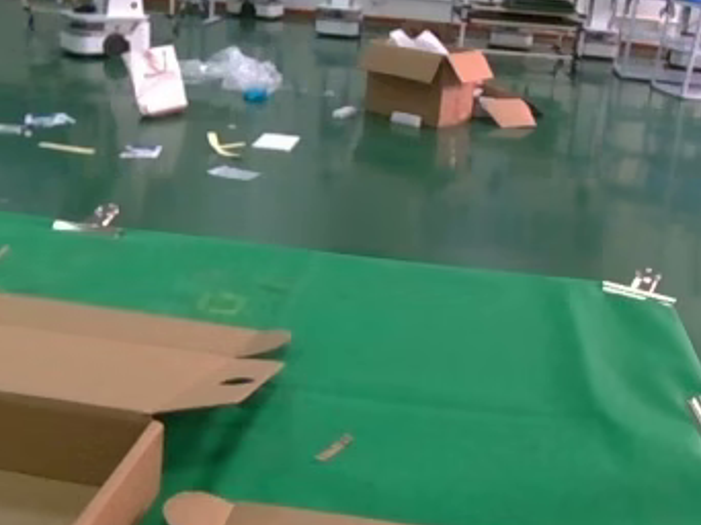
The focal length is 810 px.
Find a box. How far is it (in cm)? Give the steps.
Location: (417, 83)
Endpoints: (367, 79), (473, 91)
Size in pixels = √((473 − 367)² + (91 − 79)²) = 107 px
True size ≈ 62.0 cm
Depth = focal length × true size / size in pixels = 810 × 62.0 / 107 = 469.3 cm
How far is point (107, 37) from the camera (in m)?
5.58
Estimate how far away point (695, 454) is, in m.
0.59
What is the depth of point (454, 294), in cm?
80.5
